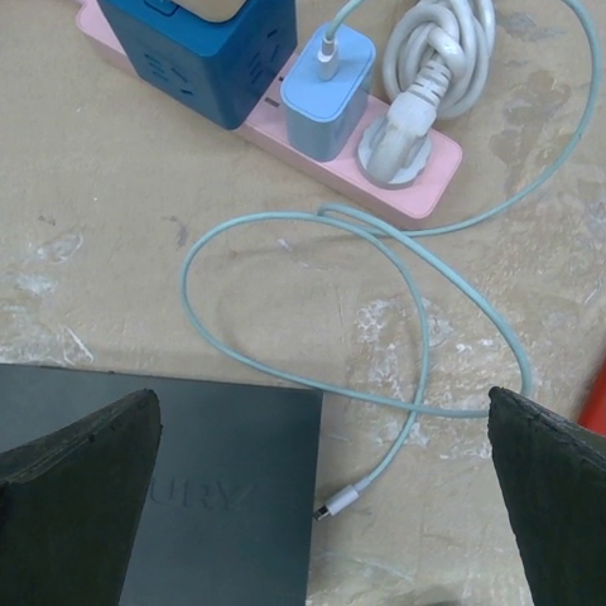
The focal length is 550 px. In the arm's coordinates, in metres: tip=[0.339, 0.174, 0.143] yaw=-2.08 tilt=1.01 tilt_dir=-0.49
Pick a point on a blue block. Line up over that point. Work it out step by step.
Blue block: pixel (322, 104)
Spot straight below the gripper: (334, 412)
Error right in the image: about -0.002 m
Error up in the image: about 0.121 m
Image right, in the arm's axes = (cos(yaw), sin(yaw)) = (cos(-2.08), sin(-2.08)) = (-0.487, -0.873)
Image up, in the arm's axes = (-sin(yaw), cos(yaw)) = (0.873, -0.487)
Move = error right * image right + error up * image up = -0.002 * (-0.487, -0.873) + 0.121 * (0.873, -0.487) = (0.107, -0.057) m
Target = tip + move = (0.339, 0.174) + (0.107, -0.057) = (0.446, 0.117) m
Length of the move = sqrt(0.107^2 + (-0.057)^2) = 0.121 m
Lined up before the move (within 0.02 m)? 0.121 >= 0.02, so no
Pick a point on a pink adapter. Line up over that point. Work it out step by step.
Pink adapter: pixel (404, 207)
Spot straight below the gripper: (334, 412)
Error right in the image: about 0.034 m
Error up in the image: about 0.095 m
Image right, in the arm's axes = (cos(yaw), sin(yaw)) = (cos(-2.08), sin(-2.08)) = (-0.487, -0.873)
Image up, in the arm's axes = (-sin(yaw), cos(yaw)) = (0.873, -0.487)
Move = error right * image right + error up * image up = 0.034 * (-0.487, -0.873) + 0.095 * (0.873, -0.487) = (0.066, -0.076) m
Target = tip + move = (0.339, 0.174) + (0.066, -0.076) = (0.405, 0.098) m
Length of the move = sqrt(0.066^2 + (-0.076)^2) = 0.101 m
Lined up before the move (within 0.02 m)? 0.101 >= 0.02, so no
